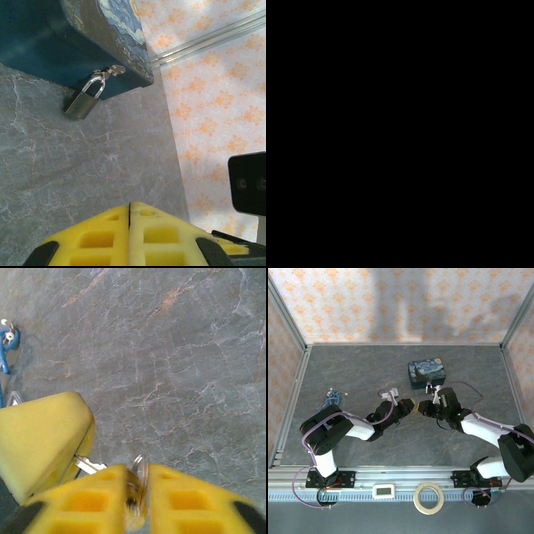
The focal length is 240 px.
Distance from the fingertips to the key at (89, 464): 3cm.
